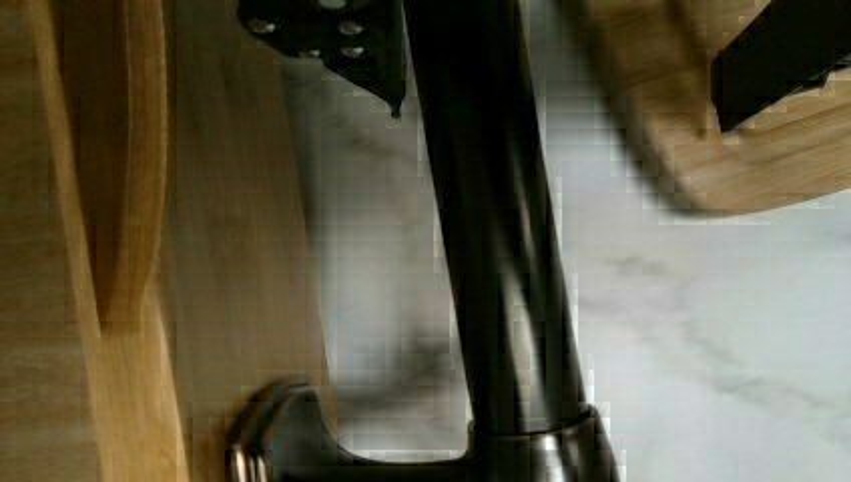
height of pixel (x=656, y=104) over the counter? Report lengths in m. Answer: 0.017
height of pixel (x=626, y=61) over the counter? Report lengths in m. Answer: 0.017
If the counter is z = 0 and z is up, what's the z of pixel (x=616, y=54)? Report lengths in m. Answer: 0.016
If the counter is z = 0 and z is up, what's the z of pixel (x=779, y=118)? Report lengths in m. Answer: 0.017
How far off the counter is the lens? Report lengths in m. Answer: 0.203
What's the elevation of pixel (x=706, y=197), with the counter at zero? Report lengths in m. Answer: 0.016
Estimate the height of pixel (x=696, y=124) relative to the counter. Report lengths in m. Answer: 0.017
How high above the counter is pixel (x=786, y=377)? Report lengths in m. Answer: 0.000
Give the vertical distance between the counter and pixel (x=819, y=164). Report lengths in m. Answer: 0.016
